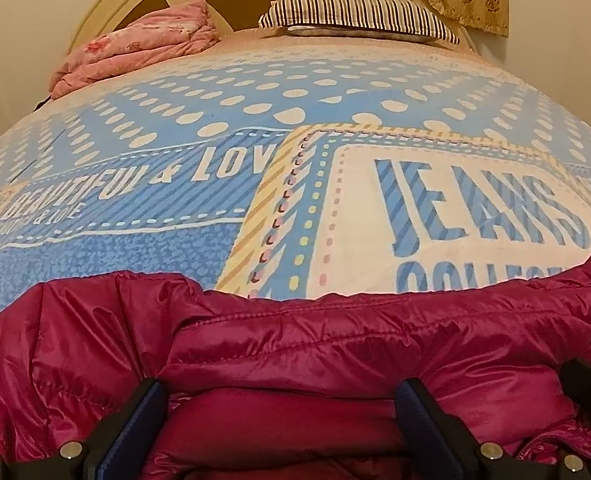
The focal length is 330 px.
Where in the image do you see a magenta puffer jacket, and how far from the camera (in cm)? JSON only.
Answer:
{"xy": [328, 346], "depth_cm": 9.5}

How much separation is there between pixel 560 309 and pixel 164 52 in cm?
100.6

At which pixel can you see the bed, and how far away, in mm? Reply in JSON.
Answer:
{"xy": [169, 246], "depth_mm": 168}

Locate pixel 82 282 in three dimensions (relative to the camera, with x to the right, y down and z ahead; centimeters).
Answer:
(-8.0, 1.3, 10.3)

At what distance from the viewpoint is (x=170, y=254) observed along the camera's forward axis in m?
0.162

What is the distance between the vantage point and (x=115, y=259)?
163 millimetres

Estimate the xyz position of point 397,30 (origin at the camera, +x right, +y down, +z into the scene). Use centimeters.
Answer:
(31.9, -66.8, 83.2)

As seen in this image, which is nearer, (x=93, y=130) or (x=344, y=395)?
(x=344, y=395)

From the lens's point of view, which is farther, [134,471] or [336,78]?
[336,78]

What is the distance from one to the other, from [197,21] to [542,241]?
115.7 centimetres

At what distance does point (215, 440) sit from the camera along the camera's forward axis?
76mm

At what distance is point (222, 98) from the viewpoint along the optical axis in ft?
1.197

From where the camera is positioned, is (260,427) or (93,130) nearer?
(260,427)

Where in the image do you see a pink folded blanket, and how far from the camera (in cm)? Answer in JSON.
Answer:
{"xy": [138, 45], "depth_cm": 76.3}

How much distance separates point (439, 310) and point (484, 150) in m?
0.224

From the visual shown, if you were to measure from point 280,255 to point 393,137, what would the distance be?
6.57 inches

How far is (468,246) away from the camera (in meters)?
0.160

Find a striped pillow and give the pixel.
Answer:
(355,17)

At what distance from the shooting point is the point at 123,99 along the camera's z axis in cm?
46.7

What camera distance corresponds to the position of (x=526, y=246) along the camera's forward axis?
6.33 inches

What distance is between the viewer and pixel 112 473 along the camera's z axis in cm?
5.4
